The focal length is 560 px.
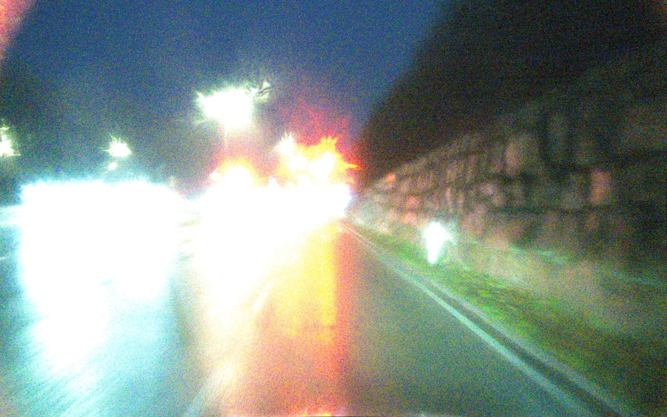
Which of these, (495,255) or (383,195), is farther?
(383,195)

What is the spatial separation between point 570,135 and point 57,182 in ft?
165

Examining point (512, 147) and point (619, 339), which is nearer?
point (619, 339)

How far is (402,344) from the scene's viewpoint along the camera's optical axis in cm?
641

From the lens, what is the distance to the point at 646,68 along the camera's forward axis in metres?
6.60

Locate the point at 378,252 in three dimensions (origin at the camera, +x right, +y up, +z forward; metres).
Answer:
(1.34, -1.56, 19.28)

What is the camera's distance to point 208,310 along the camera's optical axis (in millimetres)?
8151

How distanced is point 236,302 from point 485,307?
3827mm

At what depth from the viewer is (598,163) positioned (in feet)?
24.3

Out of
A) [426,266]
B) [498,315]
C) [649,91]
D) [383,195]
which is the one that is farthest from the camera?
[383,195]

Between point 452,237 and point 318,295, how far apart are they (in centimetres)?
566

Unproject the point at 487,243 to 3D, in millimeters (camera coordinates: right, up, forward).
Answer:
(2995, -729, 11324)

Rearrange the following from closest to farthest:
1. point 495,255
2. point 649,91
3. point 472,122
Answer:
point 649,91 < point 495,255 < point 472,122

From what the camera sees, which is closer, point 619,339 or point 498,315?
point 619,339

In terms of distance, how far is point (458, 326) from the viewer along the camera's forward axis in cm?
745

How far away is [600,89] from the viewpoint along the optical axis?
766 centimetres

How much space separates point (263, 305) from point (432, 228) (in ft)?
21.7

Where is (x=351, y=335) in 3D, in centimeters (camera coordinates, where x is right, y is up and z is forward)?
(15, -154, 695)

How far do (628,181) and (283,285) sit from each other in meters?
6.37

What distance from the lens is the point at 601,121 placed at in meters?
7.41

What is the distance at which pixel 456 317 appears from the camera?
8105mm

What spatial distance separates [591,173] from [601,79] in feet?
3.94

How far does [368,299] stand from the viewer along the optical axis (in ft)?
30.6
